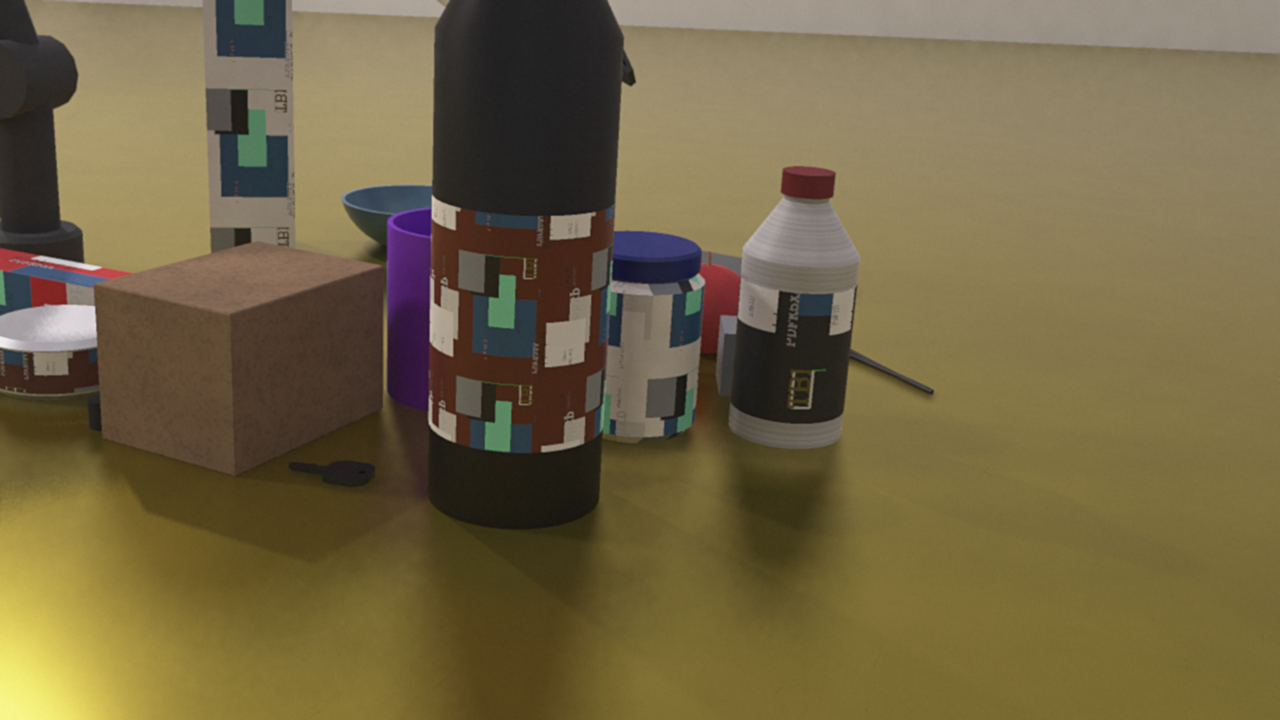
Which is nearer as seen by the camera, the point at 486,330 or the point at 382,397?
the point at 486,330

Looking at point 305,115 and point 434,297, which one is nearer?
point 434,297

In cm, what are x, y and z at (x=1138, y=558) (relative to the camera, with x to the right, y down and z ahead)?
(24.5, 9.8, 71.0)

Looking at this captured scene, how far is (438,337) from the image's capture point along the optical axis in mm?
691

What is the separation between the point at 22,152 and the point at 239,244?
180 mm

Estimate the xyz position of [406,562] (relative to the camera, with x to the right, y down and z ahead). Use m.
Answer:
(-0.107, 0.093, 0.659)

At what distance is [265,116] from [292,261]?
35.1 cm

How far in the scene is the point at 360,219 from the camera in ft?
3.91

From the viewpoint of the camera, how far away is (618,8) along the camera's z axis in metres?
3.46

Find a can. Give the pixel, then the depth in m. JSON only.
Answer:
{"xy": [49, 353], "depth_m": 0.818}

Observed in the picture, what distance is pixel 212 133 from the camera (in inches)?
44.21

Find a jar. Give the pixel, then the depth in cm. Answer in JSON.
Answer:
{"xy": [653, 337], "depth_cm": 79.6}

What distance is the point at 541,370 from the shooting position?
0.68 meters

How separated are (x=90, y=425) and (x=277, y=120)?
1.339 ft

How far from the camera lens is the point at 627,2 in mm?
3455

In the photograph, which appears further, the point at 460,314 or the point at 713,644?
the point at 460,314

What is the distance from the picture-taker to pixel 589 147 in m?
0.66

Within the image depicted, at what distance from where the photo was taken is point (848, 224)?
1425mm

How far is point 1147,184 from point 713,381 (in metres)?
1.02
